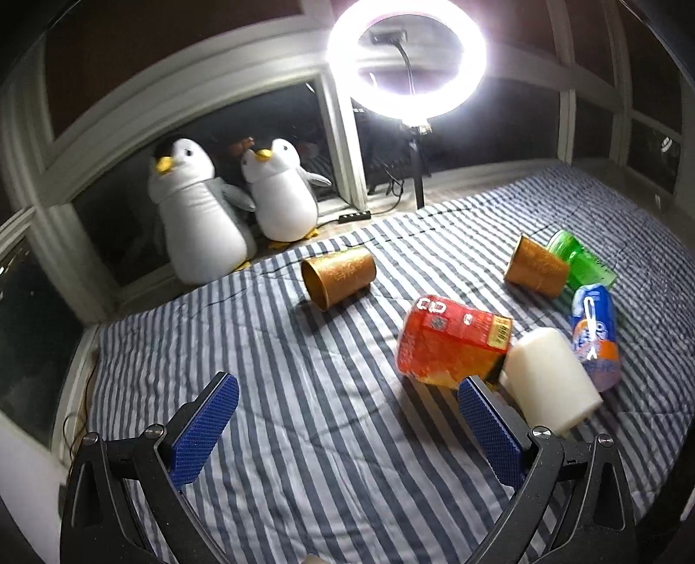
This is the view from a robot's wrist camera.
How far away from the viewer does point (x=491, y=255) sit (cm)? Roughly is fine.
Answer:
39
At what distance from the camera does point (x=436, y=392) appear (cm)? Roughly is fine.
Answer:
25
Depth check: is point (x=386, y=465) in front of point (x=418, y=93) from the camera's point of view? Return a boolean.
Answer:
True
Tell me which of point (x=388, y=191) and point (x=239, y=370) is more distant from the lens.
Answer:
point (x=388, y=191)
Give the depth of point (x=179, y=442) relative to the camera. Give it in cm. Roughly is fine.
Answer:
6
How far apart are point (x=436, y=392) and point (x=179, y=442) in real space, point to point (cm)? Roughly is fine.
Answer:
25
